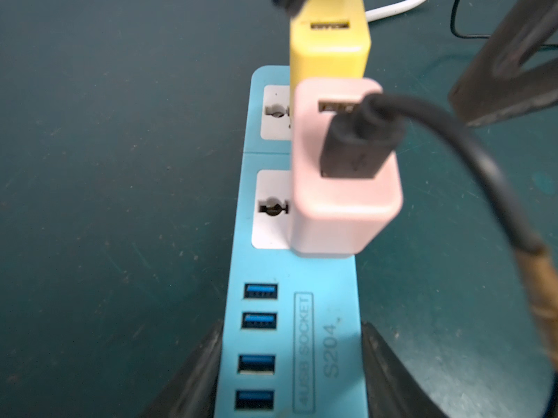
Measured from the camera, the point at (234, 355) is 8 cm away.
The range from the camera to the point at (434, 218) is 12 cm.
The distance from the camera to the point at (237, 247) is 9 cm.
